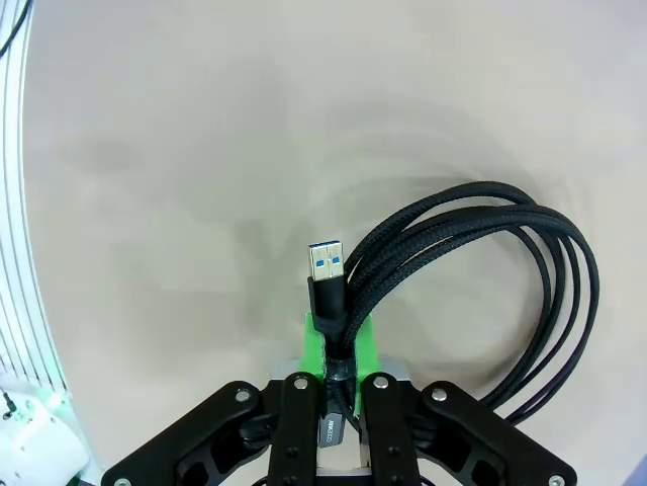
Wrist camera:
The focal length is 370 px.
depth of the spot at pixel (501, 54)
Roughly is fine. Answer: Roughly 6 inches
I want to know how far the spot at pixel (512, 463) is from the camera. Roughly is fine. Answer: Roughly 3 inches
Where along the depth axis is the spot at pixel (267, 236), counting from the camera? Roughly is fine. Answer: Roughly 7 inches
